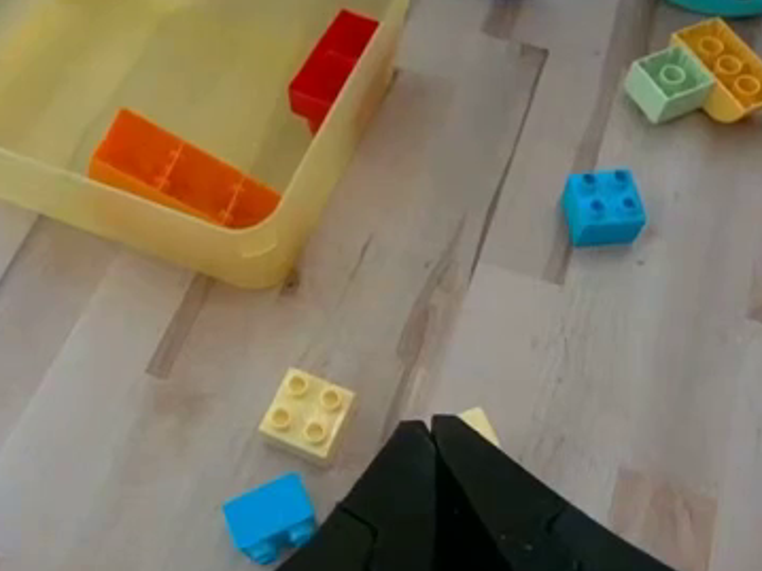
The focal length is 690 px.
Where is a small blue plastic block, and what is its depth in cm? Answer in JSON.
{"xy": [268, 516], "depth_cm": 26.4}
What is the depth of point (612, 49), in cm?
41.0
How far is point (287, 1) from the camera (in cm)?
41.1
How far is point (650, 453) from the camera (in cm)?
30.5
